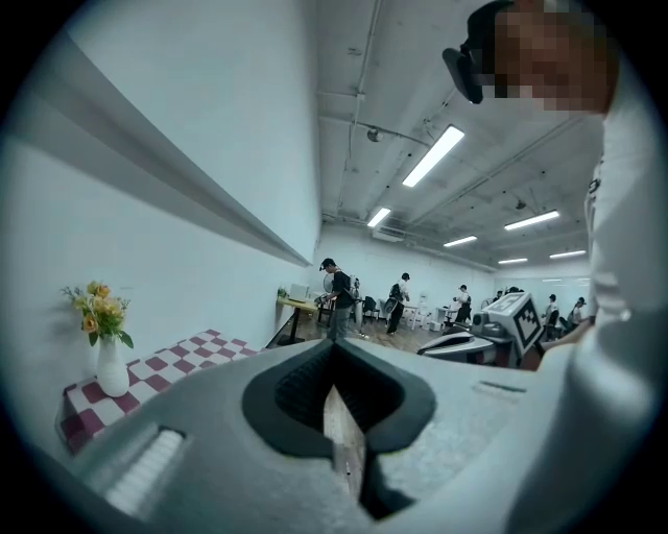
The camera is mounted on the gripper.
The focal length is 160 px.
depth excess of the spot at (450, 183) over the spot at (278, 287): 35 cm
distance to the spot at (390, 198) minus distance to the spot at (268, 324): 159 cm
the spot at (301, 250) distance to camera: 253 cm
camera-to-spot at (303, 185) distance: 179 cm
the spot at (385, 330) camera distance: 419 cm
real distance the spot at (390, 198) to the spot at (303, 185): 261 cm
